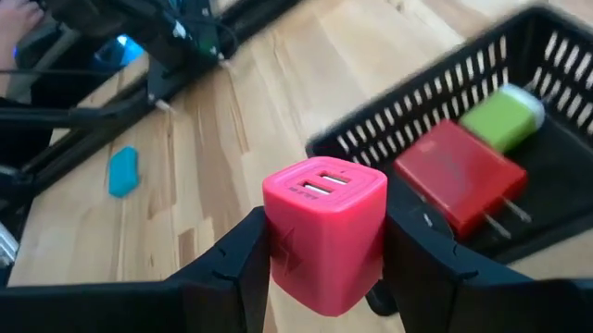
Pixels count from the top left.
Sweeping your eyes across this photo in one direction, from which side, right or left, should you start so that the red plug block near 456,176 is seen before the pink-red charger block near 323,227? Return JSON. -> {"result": "right"}
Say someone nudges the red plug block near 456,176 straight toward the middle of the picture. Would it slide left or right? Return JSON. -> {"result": "left"}
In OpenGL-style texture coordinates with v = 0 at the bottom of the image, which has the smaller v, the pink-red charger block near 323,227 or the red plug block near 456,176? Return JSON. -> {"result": "the pink-red charger block"}
